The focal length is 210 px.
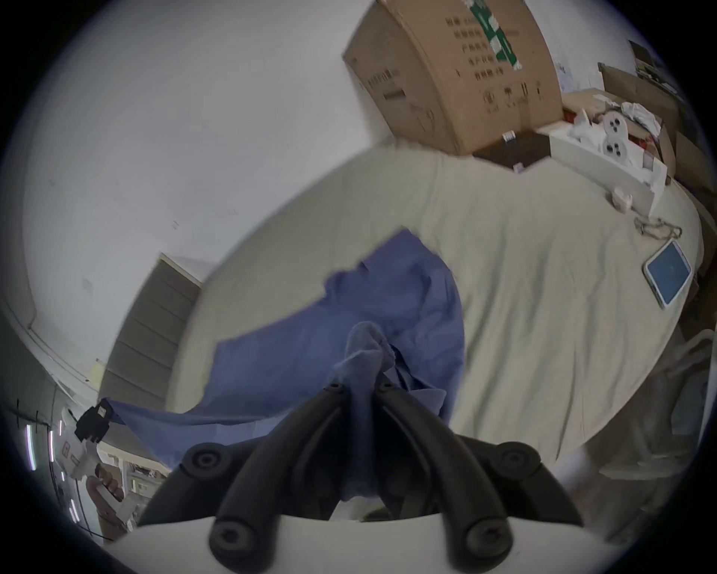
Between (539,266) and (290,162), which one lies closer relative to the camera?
(539,266)

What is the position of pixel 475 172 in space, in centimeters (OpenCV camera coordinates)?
(26.7, -26.1, 38.9)

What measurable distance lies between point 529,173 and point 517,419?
0.452m

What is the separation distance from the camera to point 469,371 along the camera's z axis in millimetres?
203

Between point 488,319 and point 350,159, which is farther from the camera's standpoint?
point 350,159

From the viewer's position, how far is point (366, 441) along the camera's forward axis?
8.0cm

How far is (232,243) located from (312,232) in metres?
0.815

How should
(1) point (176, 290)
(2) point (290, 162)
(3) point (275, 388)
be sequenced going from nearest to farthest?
(3) point (275, 388), (2) point (290, 162), (1) point (176, 290)

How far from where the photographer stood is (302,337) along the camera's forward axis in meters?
0.367

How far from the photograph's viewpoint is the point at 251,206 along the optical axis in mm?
995

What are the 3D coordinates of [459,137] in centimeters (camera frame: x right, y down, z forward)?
(26.2, -39.0, 42.0)

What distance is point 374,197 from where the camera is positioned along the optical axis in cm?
53.5

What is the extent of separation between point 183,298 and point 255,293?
35.29 inches

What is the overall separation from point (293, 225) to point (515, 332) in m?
0.729

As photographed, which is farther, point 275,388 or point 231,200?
point 231,200

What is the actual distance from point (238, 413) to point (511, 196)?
2.175ft

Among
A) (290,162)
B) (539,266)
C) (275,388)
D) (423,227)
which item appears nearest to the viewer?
(539,266)

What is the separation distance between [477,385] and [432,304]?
11.7 cm

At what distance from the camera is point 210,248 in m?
1.090

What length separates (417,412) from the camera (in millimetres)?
70

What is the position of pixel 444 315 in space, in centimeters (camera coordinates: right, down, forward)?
(10.8, 3.6, 25.0)

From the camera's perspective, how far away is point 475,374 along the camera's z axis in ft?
0.650

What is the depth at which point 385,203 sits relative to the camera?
1.598 feet
